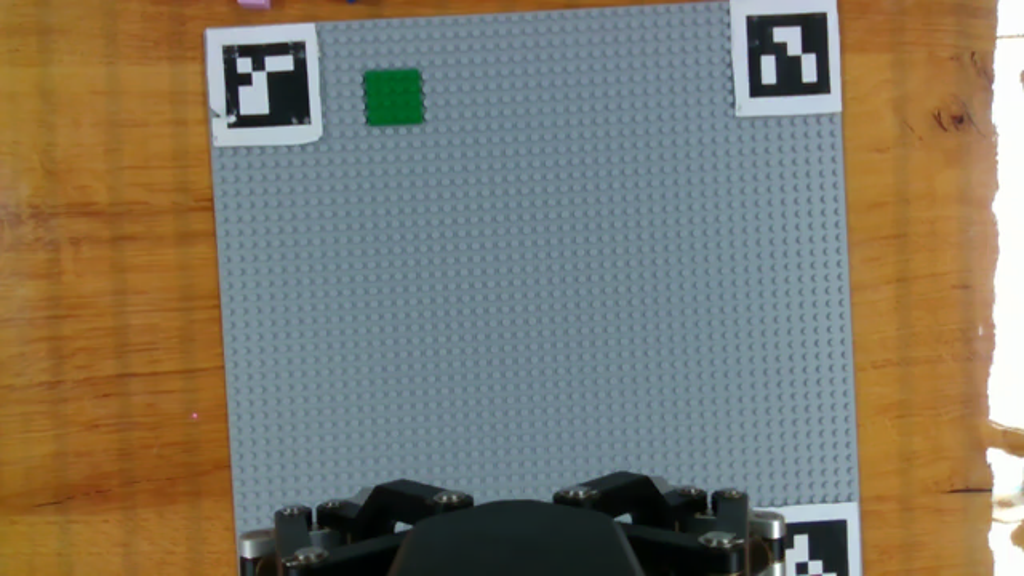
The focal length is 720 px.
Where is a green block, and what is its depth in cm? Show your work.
Location: (392, 87)
Edges: (366, 99), (422, 96)
Size in pixels = √((422 − 366)² + (99 − 96)²) = 56 px
Real size ≈ 3.4 cm
Depth = focal length × real size / size in pixels = 720 × 3.4 / 56 = 43.7 cm
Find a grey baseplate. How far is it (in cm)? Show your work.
Location: (535, 287)
Edges: (221, 279), (845, 249)
Size in pixels = √((845 − 221)² + (279 − 249)²) = 625 px
Real size ≈ 38.0 cm
Depth = focal length × real size / size in pixels = 720 × 38.0 / 625 = 43.8 cm
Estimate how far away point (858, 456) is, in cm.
44.7
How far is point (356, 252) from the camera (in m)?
0.441
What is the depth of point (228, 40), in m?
0.437
